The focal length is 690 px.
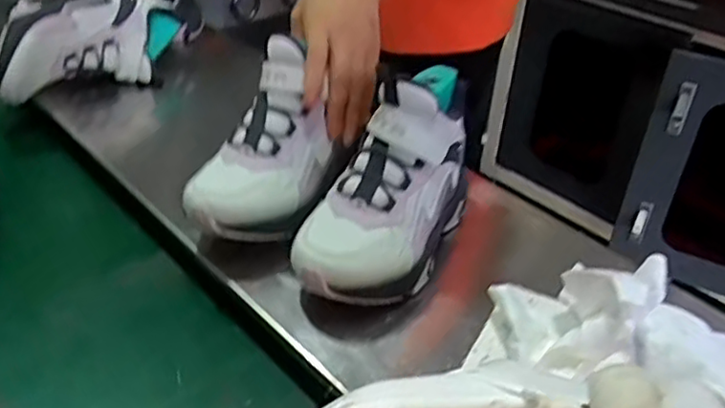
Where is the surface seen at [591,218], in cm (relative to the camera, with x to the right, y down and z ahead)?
(60.0, 3.8, 180.0)

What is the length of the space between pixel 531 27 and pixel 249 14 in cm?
68.3

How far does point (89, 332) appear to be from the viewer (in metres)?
0.55

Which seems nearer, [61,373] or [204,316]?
[61,373]

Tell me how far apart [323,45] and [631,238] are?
1.20m

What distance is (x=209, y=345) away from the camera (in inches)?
21.37

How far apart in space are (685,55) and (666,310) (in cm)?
100.8

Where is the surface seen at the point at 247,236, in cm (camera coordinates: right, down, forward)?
(-9.3, 2.6, 55.3)

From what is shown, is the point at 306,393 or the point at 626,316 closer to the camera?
the point at 626,316

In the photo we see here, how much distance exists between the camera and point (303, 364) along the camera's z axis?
486mm

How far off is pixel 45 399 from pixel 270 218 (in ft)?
0.68

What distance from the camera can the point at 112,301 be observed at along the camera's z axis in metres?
0.58

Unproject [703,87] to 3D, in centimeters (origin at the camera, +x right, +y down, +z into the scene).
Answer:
(66.0, -22.6, 133.1)

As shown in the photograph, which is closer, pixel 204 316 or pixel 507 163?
pixel 204 316

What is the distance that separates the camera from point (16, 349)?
0.53 metres

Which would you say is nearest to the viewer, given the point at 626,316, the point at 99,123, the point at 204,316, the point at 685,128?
the point at 626,316

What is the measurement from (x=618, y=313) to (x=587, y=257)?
19.2 cm

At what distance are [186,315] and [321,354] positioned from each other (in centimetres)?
14.3

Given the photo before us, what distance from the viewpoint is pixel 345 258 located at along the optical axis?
49.5cm

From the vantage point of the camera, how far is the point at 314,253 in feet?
1.63

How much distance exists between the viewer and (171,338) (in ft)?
1.80

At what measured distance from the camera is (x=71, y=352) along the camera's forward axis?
525 millimetres

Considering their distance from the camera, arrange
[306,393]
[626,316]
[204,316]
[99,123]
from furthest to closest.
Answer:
[99,123]
[204,316]
[306,393]
[626,316]
